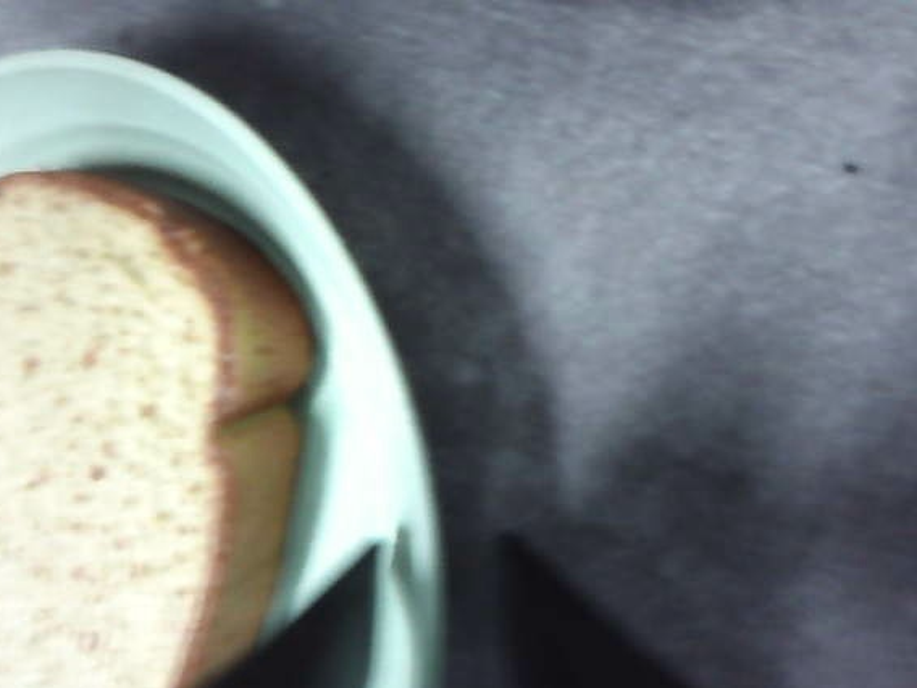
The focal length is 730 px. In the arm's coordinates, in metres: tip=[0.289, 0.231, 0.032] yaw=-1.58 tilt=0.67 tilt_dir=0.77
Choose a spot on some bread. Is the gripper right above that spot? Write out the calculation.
Bread: at (57, 467)
Going straight down, the gripper lands at: (462, 556)
Gap right in the picture ~ -0.078 m
Gap up in the picture ~ 0.014 m
Picture right, in the arm's axes = (cos(yaw), sin(yaw)) = (cos(-1.58), sin(-1.58)) = (-0.009, -1.000)
Picture up, in the arm's axes = (-sin(yaw), cos(yaw)) = (1.000, -0.009)
Move = gap right * picture right + gap up * picture up = -0.078 * (-0.009, -1.000) + 0.014 * (1.000, -0.009) = (0.015, 0.078) m
Goal = tip + move = (0.289, 0.231) + (0.015, 0.078) = (0.304, 0.309) m
Distance to move = sqrt(0.015**2 + 0.078**2) = 0.079 m
Lined up (within 0.02 m)? 0.079 >= 0.02, so no
